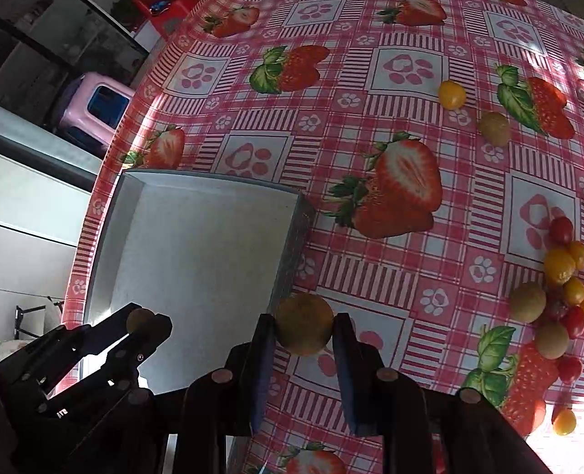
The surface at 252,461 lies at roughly 173 mm from the camera.
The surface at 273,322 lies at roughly 114 mm from the camera.
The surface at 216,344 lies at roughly 204 mm from the camera.
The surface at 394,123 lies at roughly 198 mm from the camera.
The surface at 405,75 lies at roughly 204 mm from the camera.
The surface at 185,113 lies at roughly 291 mm from the camera.
